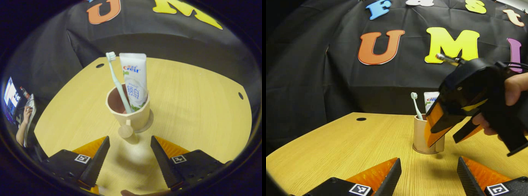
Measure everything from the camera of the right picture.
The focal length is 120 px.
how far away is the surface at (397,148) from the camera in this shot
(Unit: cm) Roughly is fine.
I'd say 31 centimeters.
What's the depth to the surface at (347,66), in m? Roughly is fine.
I'd say 0.71 meters.
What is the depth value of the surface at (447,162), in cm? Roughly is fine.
I'd say 23 centimeters.
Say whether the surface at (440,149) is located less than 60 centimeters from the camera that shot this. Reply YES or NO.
YES.
